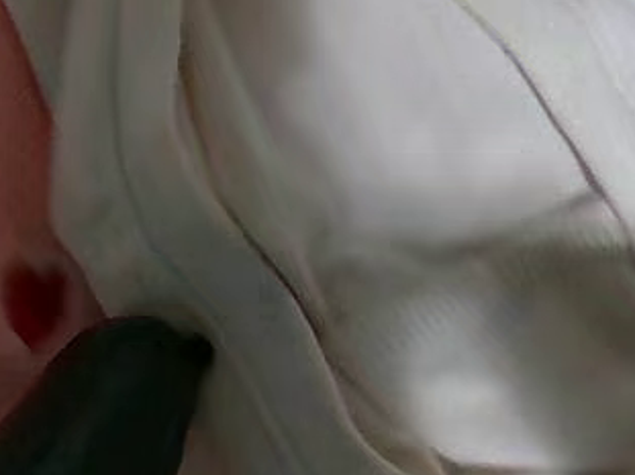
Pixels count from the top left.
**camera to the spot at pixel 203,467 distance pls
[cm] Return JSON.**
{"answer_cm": 10.4}

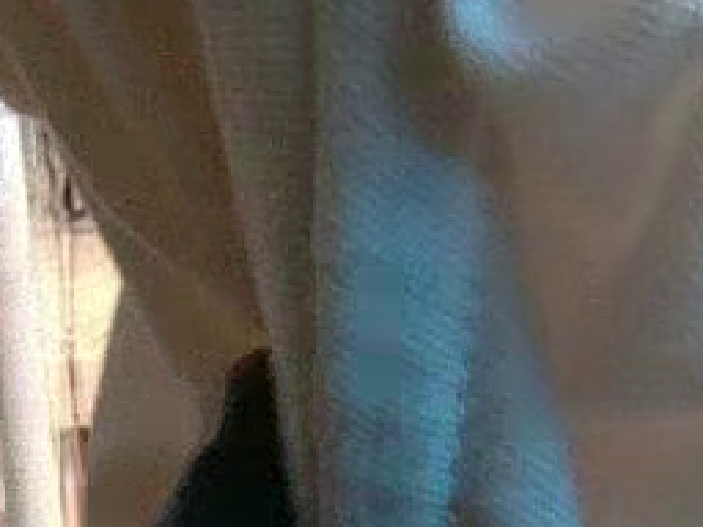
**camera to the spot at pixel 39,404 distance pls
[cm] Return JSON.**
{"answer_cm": 23.0}

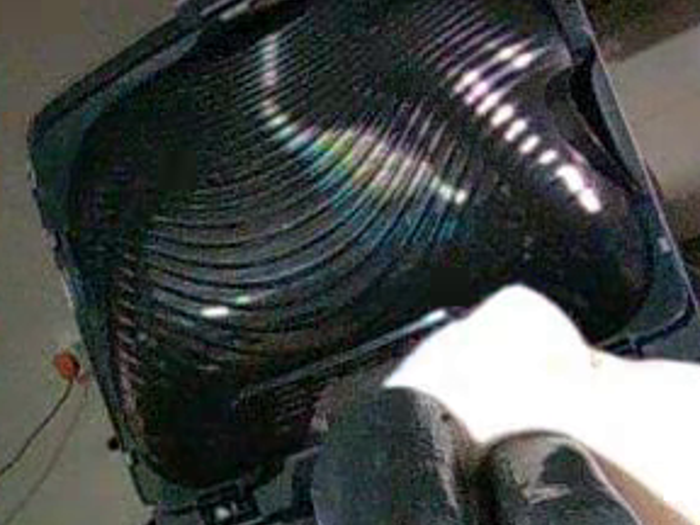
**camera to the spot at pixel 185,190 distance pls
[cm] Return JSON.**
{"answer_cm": 81.4}

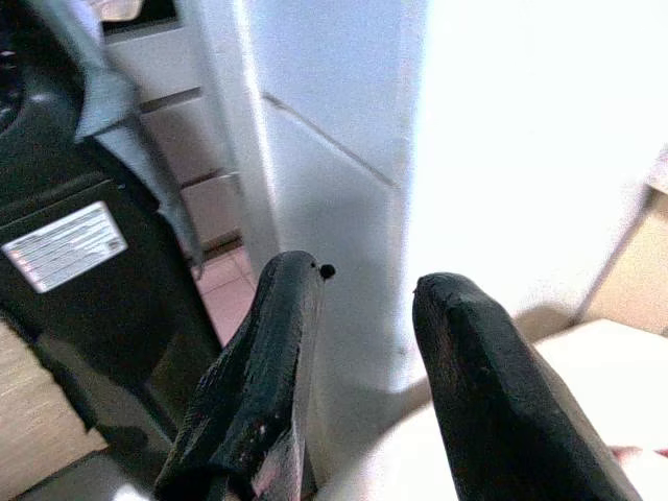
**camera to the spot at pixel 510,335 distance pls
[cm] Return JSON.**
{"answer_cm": 7.0}

